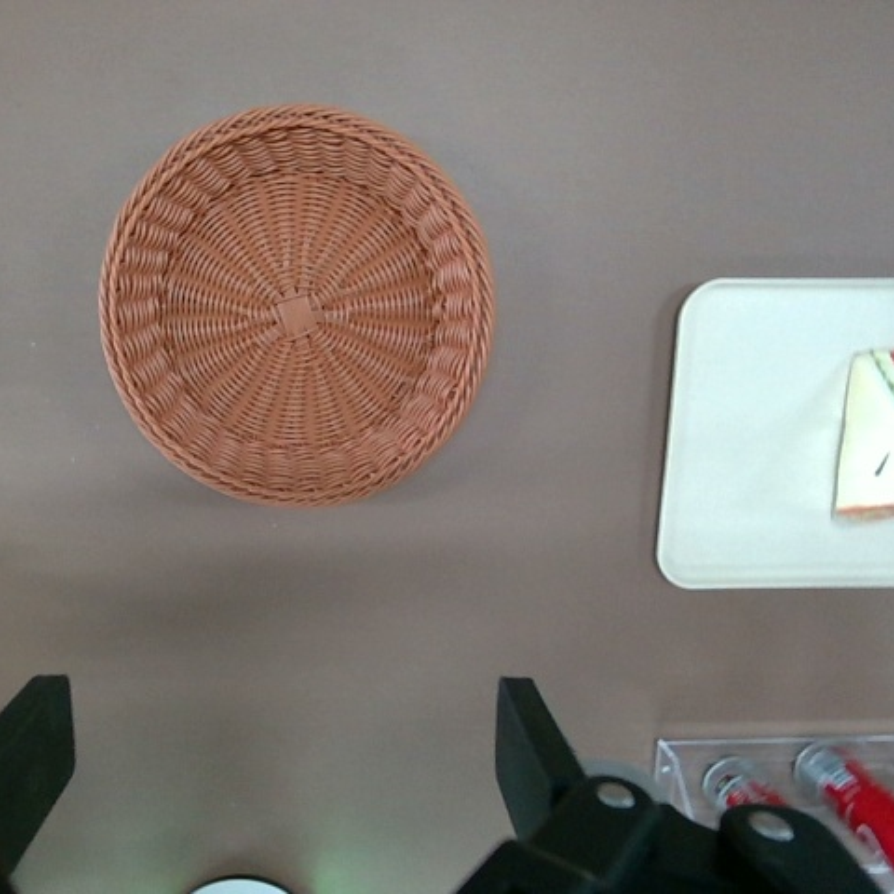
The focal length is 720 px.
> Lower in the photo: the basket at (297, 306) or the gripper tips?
the gripper tips
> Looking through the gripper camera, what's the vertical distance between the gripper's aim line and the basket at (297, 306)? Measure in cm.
up 10.2 cm
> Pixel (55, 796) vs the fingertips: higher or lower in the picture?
lower
